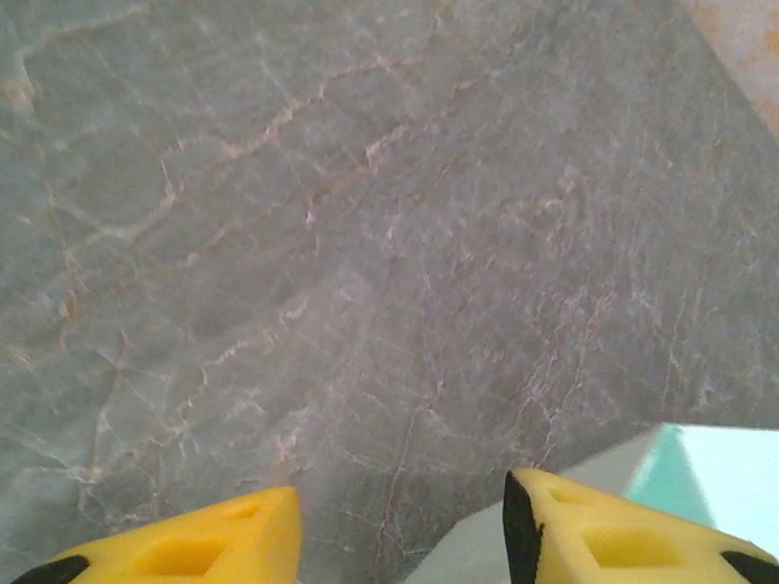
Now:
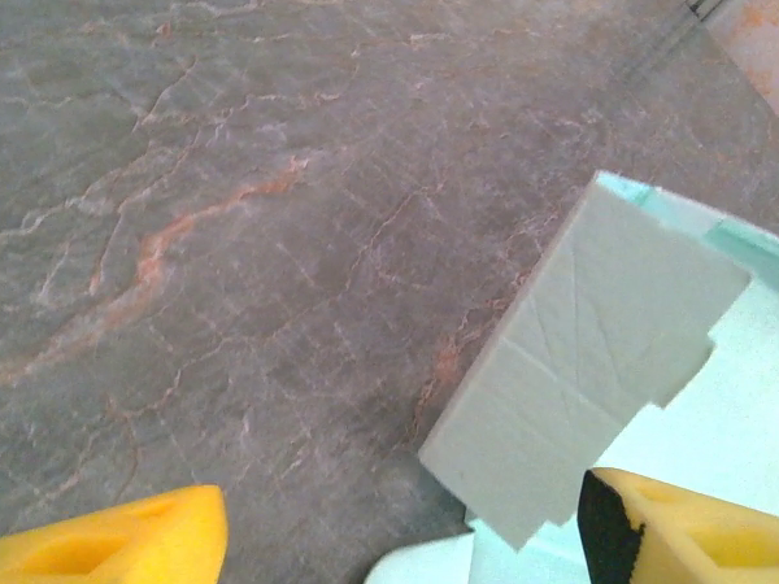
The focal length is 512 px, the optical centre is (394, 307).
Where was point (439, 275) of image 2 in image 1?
[460, 516]
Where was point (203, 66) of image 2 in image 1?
[135, 346]
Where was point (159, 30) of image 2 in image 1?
[61, 310]
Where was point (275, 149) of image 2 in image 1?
[256, 436]
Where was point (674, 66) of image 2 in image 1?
[635, 51]
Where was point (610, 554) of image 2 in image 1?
on the gripper
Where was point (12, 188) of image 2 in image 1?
out of view
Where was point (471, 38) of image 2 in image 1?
[432, 116]
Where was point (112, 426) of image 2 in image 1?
out of view
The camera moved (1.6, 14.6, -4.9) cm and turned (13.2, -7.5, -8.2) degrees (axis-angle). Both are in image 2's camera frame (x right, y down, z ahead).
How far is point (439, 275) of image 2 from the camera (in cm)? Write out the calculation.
Same point in image 1: (460, 516)
Lens distortion: small
Without the rotation = (460, 516) rotated by (-13.2, 7.5, 8.2) degrees = (499, 693)
Shift in y = 693 - 275 = 418 px
Pixels from centre = 693 - 307 = 386 px
Depth = (focal length * move down - pixels from centre * move ahead) / shift = (512 * 14.6 - 386 * (-4.9)) / 418 = (7475.2 - (-1891.4)) / 418 = 9366.6 / 418 = 22.4 cm
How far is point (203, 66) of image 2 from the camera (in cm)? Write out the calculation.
Same point in image 1: (135, 346)
Lens distortion: small
Without the rotation = (135, 346) rotated by (-13.2, 7.5, 8.2) degrees = (196, 430)
Shift in y = 430 - 66 = 364 px
Pixels from centre = 430 - 307 = 123 px
Depth = (focal length * move down - pixels from centre * move ahead) / shift = (512 * 14.6 - 123 * (-4.9)) / 364 = (7475.2 - (-602.7)) / 364 = 8077.9 / 364 = 22.2 cm
